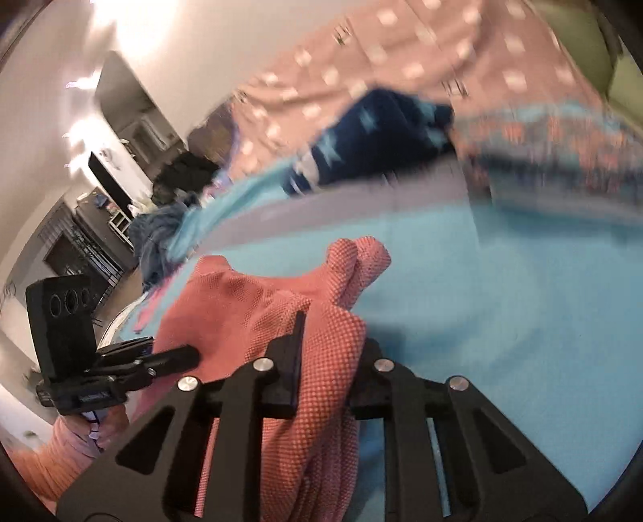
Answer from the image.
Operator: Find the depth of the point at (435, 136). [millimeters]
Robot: I'd estimate 275 millimeters.
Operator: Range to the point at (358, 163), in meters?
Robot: Maybe 0.315 meters.
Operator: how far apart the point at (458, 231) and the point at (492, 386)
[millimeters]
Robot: Roughly 120 millimeters.
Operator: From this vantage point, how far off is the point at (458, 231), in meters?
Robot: I'd estimate 0.172 meters.
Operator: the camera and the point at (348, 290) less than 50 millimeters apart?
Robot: No
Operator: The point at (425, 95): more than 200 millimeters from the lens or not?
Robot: Yes
